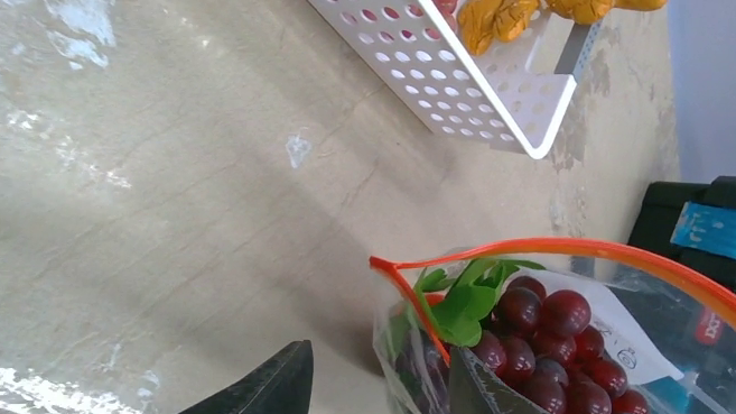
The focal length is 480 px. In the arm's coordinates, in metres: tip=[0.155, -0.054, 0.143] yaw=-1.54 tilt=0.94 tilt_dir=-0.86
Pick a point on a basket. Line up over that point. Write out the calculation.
Basket: at (482, 100)
Spot straight below the gripper: (182, 259)
Error right in the picture ≈ 0.141 m
Error up in the picture ≈ 0.079 m
Picture right, in the arm's axes = (cos(yaw), sin(yaw)) = (cos(-1.54), sin(-1.54)) = (0.031, -1.000)
Picture up, in the arm's axes = (-sin(yaw), cos(yaw)) = (1.000, 0.031)
Move = error right × picture right + error up × picture up = 0.141 × (0.031, -1.000) + 0.079 × (1.000, 0.031) = (0.083, -0.139) m
Target = tip + move = (0.155, -0.054) + (0.083, -0.139) = (0.238, -0.193) m
Length of the move = √(0.083² + (-0.139)²) = 0.162 m
Lined up before moving (within 0.02 m)? 0.162 ≥ 0.02, so no
